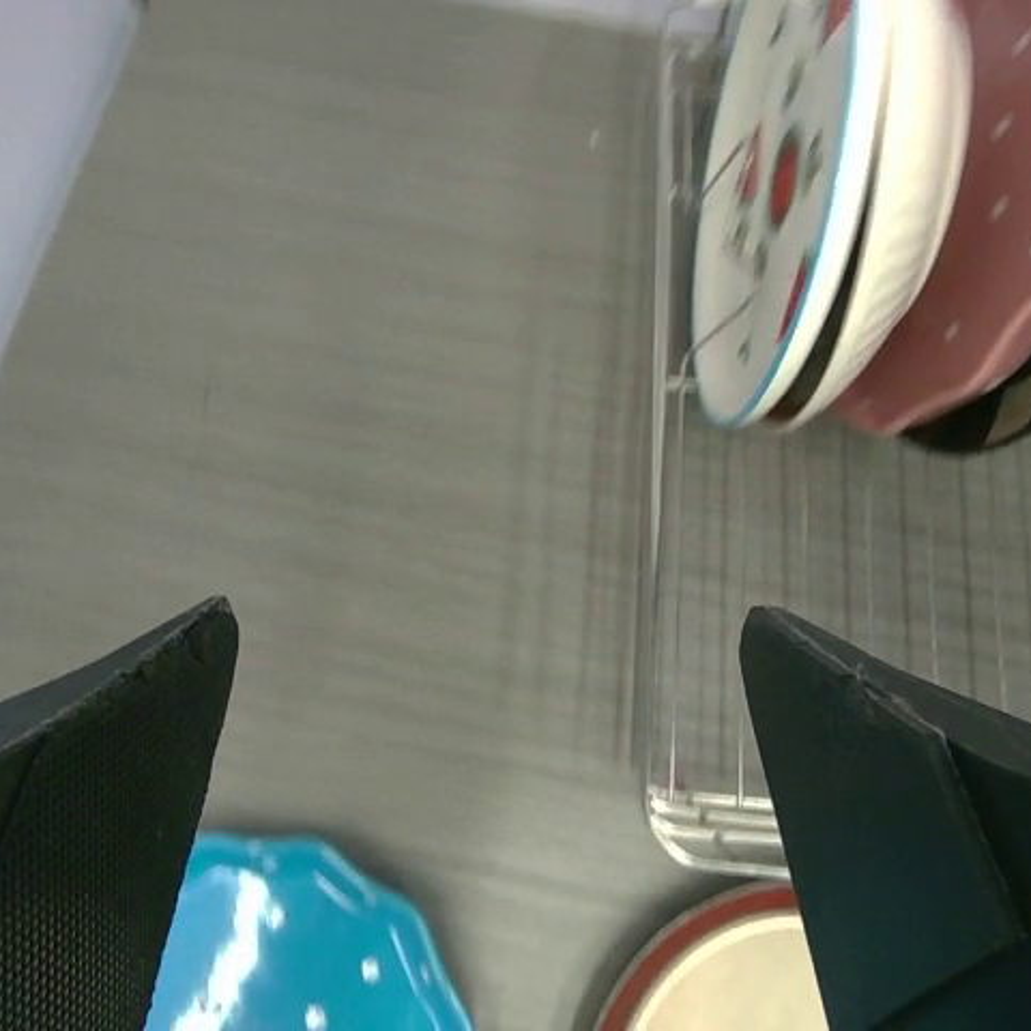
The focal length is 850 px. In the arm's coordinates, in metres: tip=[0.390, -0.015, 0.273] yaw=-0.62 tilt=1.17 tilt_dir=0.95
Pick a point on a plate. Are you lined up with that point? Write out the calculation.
Plate: pixel (286, 939)
Where the gripper would land if lowered straight down: (502, 719)
Error right in the image ≈ -0.092 m
Error up in the image ≈ -0.093 m
Image right, in the arm's axes = (cos(yaw), sin(yaw)) = (cos(-0.62), sin(-0.62)) = (0.814, -0.581)
Image up, in the arm's axes = (-sin(yaw), cos(yaw)) = (0.581, 0.814)
Move = error right × image right + error up × image up = -0.092 × (0.814, -0.581) + (-0.093) × (0.581, 0.814) = (-0.129, -0.022) m
Goal = tip + move = (0.390, -0.015) + (-0.129, -0.022) = (0.261, -0.037) m
Length of the move = √((-0.129)² + (-0.022)²) = 0.131 m
Lined up (within 0.02 m)? 0.131 ≥ 0.02, so no
